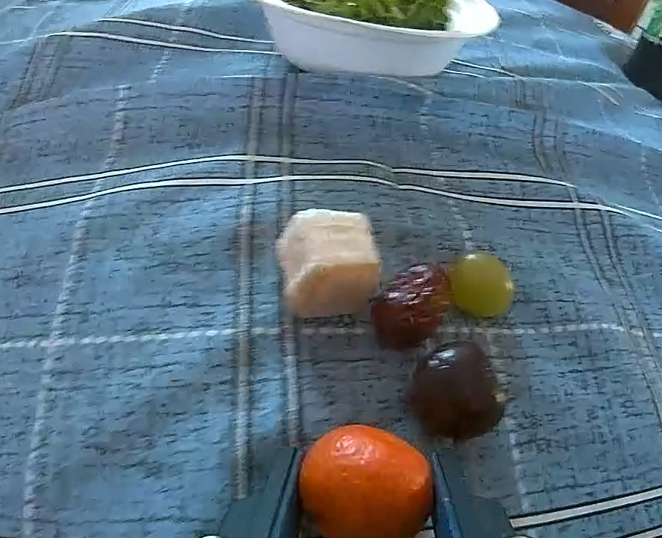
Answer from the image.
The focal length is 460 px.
For this image, determine the depth of the small black box seen at (656, 63).
A) 21.8 centimeters
B) 14.3 centimeters
C) 9.4 centimeters
D) 33.3 centimeters
D) 33.3 centimeters
For this image, determine the depth of the blue checked cloth seen at (72, 300).
A) 23.6 centimeters
B) 9.1 centimeters
C) 38.1 centimeters
D) 14.7 centimeters
D) 14.7 centimeters
For this image, determine the depth of the orange mandarin seen at (363, 495).
A) 15.8 centimeters
B) 27.8 centimeters
C) 8.9 centimeters
D) 5.1 centimeters
C) 8.9 centimeters
